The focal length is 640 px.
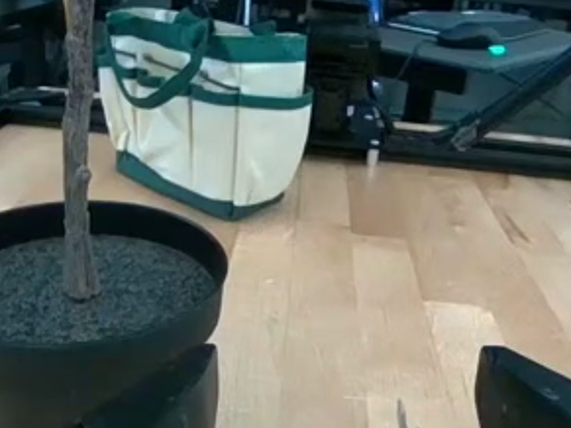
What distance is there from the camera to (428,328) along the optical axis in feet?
1.39

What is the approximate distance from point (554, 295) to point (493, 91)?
0.70 m

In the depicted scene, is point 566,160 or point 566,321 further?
point 566,160

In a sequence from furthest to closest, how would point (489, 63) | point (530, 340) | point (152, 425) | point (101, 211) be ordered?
point (489, 63), point (530, 340), point (101, 211), point (152, 425)

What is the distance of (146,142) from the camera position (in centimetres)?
55.5

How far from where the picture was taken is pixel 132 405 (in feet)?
0.26

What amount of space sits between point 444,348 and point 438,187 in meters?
0.30

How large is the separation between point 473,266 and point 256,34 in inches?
9.91

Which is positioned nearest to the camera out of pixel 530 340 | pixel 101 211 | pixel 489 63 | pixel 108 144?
pixel 101 211

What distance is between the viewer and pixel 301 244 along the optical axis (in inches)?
20.67

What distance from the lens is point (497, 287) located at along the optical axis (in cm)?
48.5

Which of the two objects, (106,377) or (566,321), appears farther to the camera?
(566,321)

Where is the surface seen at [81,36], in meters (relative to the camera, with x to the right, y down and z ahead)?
(-0.071, -0.061, 0.224)

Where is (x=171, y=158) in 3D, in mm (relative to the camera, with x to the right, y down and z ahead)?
(-97, -47, 546)

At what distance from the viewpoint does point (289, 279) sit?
46.8 cm

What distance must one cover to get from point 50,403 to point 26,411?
1.1cm

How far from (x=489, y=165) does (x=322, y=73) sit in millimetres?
222

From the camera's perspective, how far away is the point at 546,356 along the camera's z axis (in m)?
0.41

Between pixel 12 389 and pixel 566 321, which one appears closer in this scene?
pixel 12 389

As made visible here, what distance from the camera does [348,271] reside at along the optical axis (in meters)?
0.49

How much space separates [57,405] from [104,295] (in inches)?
2.24

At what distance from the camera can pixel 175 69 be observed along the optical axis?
0.51 metres

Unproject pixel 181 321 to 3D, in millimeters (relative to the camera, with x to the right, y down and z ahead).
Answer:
(-39, 40, 234)
